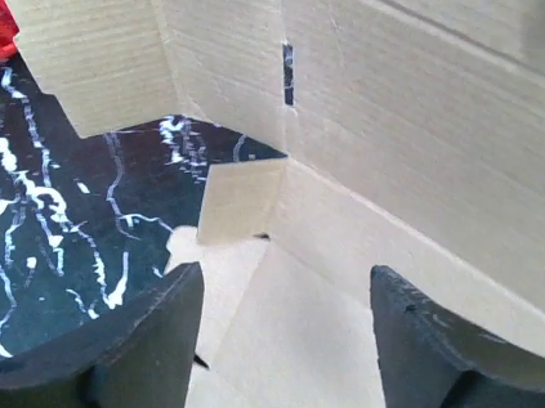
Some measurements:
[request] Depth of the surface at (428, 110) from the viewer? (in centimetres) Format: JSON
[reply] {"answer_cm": 14.1}
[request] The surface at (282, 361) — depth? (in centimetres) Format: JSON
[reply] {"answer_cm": 25.1}
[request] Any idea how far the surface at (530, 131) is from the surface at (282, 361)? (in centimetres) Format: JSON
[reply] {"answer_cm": 17.2}
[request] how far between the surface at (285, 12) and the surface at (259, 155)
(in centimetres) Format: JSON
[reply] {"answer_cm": 18.1}
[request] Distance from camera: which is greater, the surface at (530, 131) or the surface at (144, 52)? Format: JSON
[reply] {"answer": "surface at (144, 52)"}
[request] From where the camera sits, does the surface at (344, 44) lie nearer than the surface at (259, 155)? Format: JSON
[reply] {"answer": true}
